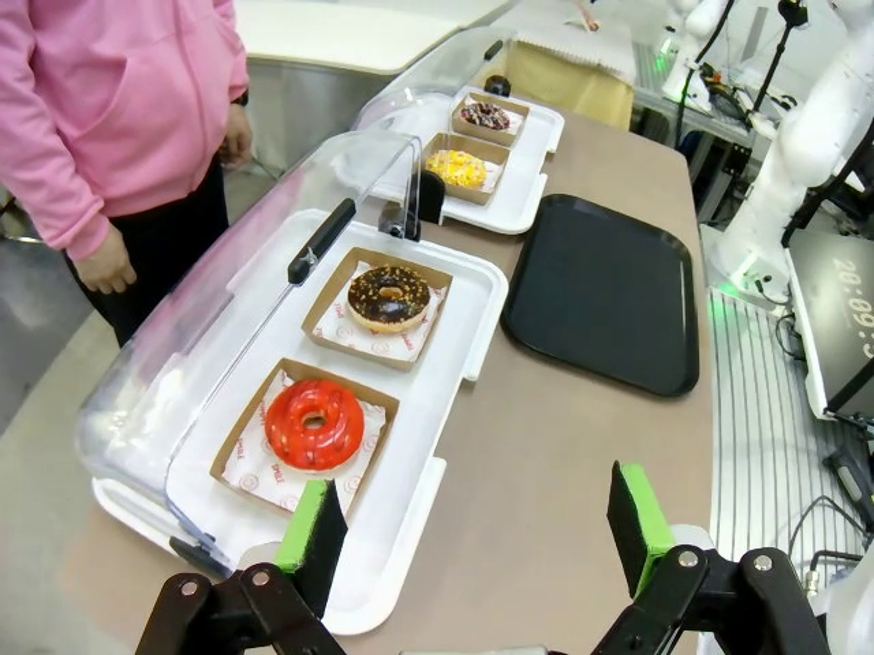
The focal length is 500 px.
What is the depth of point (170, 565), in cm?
36.1
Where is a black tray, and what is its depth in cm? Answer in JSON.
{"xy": [602, 292], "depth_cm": 65.3}
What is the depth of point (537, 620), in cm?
37.9
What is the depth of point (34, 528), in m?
1.073
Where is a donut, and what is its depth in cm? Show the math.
Position in the image: (314, 423)
Edge pixels: (265, 426), (363, 426)
Size in the image = 363 - 265 = 98 px
True size ≈ 9.1 cm
Depth = focal length × true size / size in the image = 500 × 9.1 / 98 = 46.4 cm
